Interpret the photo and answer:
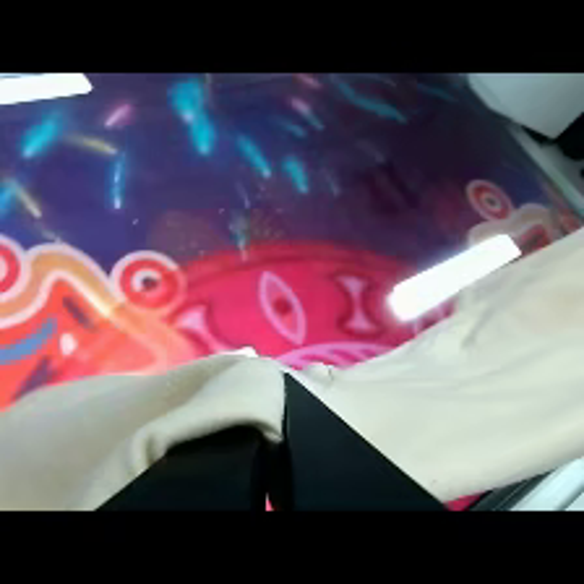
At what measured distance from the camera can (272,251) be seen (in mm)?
779

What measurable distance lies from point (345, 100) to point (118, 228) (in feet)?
1.499

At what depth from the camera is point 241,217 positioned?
785 mm

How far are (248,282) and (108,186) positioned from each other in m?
0.199

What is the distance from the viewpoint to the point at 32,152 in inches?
28.05

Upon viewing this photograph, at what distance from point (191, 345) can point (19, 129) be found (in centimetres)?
32.5

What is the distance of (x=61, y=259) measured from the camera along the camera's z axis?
662 millimetres

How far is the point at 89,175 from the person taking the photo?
0.727 m

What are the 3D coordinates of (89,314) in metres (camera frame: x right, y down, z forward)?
(-0.187, 0.013, 0.644)

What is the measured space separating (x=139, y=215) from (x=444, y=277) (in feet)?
1.403

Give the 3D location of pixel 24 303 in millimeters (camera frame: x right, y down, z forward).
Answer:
(-246, 2, 623)

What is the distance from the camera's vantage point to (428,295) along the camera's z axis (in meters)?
0.849

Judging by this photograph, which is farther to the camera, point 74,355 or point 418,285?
point 418,285

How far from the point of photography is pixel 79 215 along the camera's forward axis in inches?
27.43

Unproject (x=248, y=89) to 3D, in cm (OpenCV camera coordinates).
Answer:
(-3.3, -30.6, 90.3)

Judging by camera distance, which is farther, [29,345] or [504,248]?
[504,248]

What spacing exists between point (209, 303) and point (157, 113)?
0.922 ft

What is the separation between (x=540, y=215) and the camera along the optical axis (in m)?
1.033

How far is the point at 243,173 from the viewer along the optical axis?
0.822 m

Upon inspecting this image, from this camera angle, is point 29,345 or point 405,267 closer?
point 29,345

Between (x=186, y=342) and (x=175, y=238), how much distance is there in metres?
0.137
